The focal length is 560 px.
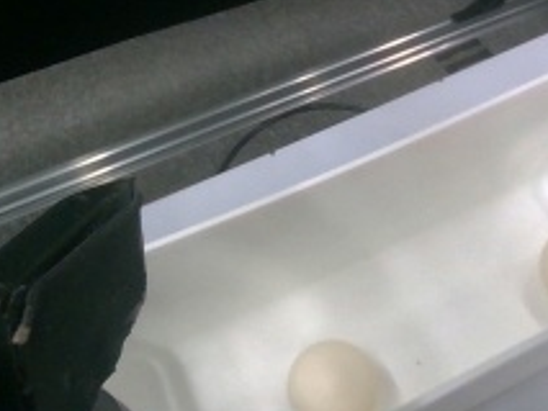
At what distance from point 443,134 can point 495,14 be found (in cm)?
122.5

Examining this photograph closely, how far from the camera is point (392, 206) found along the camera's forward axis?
26.3cm

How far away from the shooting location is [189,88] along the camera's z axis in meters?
1.326

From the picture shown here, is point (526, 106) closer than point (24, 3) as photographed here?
Yes

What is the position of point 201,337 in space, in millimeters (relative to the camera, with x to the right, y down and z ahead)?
(-35, 66, 289)

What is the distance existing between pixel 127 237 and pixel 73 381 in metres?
0.021

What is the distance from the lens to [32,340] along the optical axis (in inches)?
2.54

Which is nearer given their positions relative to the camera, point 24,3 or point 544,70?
point 544,70

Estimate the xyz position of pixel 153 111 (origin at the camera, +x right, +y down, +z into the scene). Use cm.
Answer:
(-27.5, -21.7, 130.5)

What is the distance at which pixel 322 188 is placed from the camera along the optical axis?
0.750 ft

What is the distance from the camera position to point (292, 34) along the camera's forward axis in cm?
136.7

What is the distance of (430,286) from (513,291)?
0.043 metres

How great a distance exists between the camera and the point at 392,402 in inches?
10.49

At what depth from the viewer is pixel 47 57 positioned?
118.3cm

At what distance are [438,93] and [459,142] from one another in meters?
0.133

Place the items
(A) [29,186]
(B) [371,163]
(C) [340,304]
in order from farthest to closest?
1. (A) [29,186]
2. (C) [340,304]
3. (B) [371,163]

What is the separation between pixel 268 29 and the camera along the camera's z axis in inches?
54.67

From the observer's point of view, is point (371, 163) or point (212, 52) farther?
point (212, 52)

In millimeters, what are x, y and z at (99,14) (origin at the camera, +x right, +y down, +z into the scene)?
(-348, -386, 1134)

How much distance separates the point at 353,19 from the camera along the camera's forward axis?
1.365 m

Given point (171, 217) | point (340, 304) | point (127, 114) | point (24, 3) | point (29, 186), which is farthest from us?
point (127, 114)

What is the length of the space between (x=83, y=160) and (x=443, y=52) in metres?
0.846

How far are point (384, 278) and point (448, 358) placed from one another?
0.170 feet
